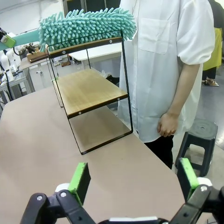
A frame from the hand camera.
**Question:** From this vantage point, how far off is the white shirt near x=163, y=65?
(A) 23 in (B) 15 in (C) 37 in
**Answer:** A

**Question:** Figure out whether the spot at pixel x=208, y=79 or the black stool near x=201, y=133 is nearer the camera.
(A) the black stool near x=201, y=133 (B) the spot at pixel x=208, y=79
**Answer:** A

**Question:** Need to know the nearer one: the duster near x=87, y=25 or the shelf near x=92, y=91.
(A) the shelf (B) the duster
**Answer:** B

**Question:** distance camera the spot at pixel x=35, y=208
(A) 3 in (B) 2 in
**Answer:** A

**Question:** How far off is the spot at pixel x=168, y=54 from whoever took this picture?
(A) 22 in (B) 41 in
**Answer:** A

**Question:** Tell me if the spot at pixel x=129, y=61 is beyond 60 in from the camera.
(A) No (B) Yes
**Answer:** A

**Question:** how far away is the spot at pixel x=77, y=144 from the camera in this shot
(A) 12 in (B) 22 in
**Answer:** B

